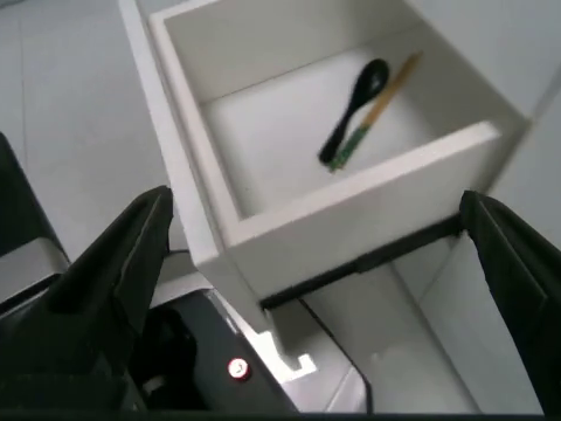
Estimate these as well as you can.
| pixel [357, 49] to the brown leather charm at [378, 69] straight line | Brown leather charm not visible |
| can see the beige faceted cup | No |
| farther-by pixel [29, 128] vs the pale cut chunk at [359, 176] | No pale cut chunk in this image |
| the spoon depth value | 50.2 centimeters |
